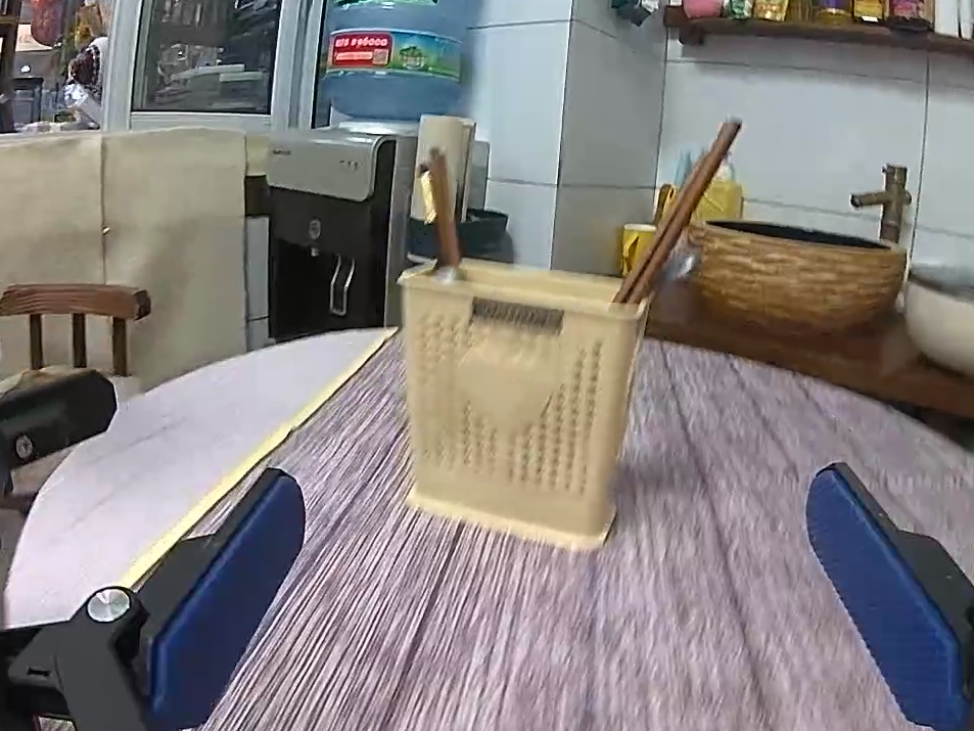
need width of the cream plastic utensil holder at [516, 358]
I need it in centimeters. 13.4cm
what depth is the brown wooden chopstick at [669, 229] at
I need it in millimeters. 343mm
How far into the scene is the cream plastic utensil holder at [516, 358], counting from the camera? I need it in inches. 13.8in
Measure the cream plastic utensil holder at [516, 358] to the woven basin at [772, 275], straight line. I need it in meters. 0.630m
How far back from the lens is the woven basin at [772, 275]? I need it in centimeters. 87.9cm
